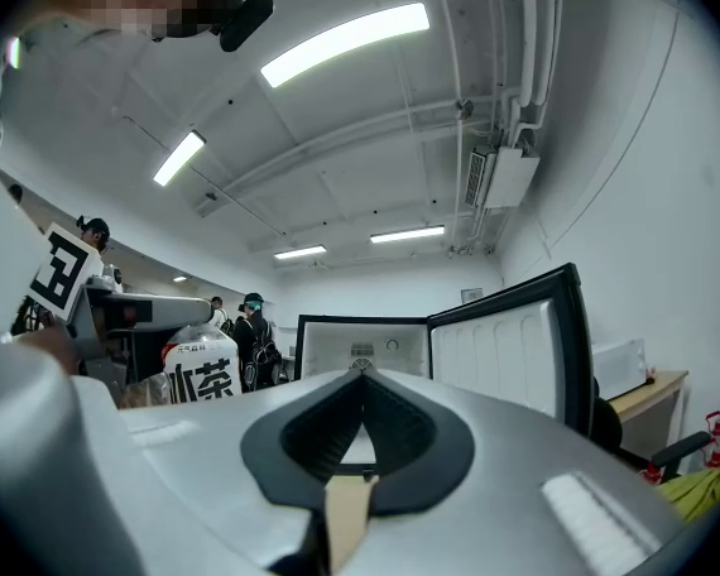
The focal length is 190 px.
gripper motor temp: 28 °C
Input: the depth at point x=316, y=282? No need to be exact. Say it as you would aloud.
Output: five hundred nine centimetres
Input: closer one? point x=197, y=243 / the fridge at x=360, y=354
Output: the fridge at x=360, y=354
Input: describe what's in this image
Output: A wide-angle wrist view of a gripper facing an open fridge or freezer in a white room, with people wearing headgear and backpacks off to the left.
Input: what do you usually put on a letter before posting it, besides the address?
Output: A postage stamp
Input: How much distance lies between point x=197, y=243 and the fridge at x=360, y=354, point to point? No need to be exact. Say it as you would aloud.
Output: four hundred thirty centimetres
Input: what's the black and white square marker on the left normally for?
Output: Visual tracking or pose estimation
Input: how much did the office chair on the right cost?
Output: Can't tell from a photo
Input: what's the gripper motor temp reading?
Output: The gripper motor is reading 28 °C.
